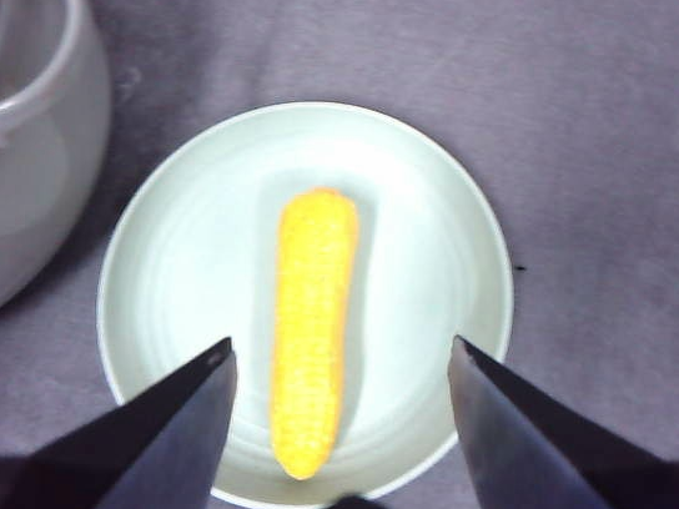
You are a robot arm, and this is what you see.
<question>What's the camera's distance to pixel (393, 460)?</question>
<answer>10.4 in.</answer>
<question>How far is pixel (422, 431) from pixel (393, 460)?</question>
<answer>0.8 in.</answer>
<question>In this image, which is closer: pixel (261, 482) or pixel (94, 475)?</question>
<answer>Pixel (94, 475).</answer>
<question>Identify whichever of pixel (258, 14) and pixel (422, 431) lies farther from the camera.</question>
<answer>Pixel (258, 14).</answer>
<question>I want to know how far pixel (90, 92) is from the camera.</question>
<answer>10.4 in.</answer>
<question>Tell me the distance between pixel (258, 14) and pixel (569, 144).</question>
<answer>7.8 in.</answer>
